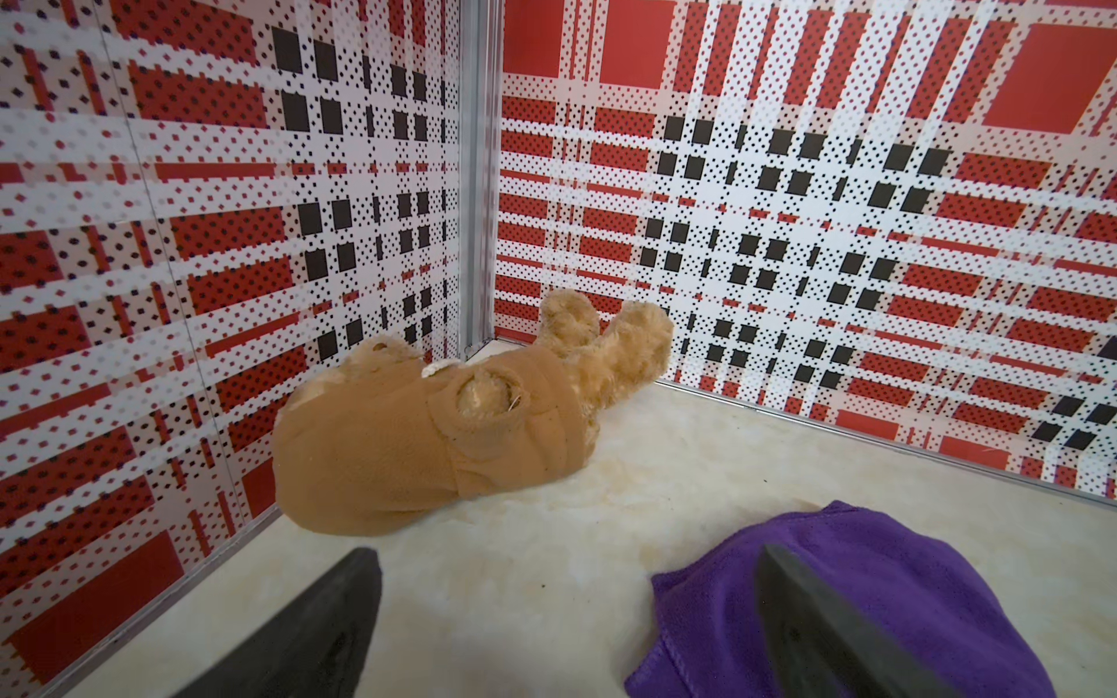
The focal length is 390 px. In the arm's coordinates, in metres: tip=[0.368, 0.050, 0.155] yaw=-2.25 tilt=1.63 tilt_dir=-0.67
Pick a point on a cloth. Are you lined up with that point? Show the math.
Cloth: at (908, 594)
Where the gripper would land if it went straight down: below the picture
Gap right in the picture ≈ 0.182 m
Gap up in the picture ≈ 0.064 m
Picture right, in the arm's axes = (cos(yaw), sin(yaw)) = (cos(-2.25), sin(-2.25)) = (-0.628, -0.778)
Picture up, in the arm's axes = (-sin(yaw), cos(yaw)) = (0.778, -0.628)
Move = gap right × picture right + gap up × picture up = 0.182 × (-0.628, -0.778) + 0.064 × (0.778, -0.628) = (-0.065, -0.182) m
Goal = tip + move = (0.368, 0.050) + (-0.065, -0.182) = (0.303, -0.132) m
Distance to move = √((-0.065)² + (-0.182)²) = 0.193 m
Lined up (within 0.02 m)? 0.193 ≥ 0.02, so no
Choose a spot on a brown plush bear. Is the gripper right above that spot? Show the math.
Brown plush bear: at (423, 434)
Where the gripper would land if it went straight down: below the picture
Gap right in the picture ≈ -0.077 m
Gap up in the picture ≈ 0.135 m
Picture right, in the arm's axes = (cos(yaw), sin(yaw)) = (cos(-2.25), sin(-2.25)) = (-0.628, -0.778)
Picture up, in the arm's axes = (-sin(yaw), cos(yaw)) = (0.778, -0.628)
Move = gap right × picture right + gap up × picture up = -0.077 × (-0.628, -0.778) + 0.135 × (0.778, -0.628) = (0.153, -0.025) m
Goal = tip + move = (0.368, 0.050) + (0.153, -0.025) = (0.521, 0.025) m
Distance to move = √(0.153² + (-0.025)²) = 0.155 m
Lined up (within 0.02 m)? 0.155 ≥ 0.02, so no
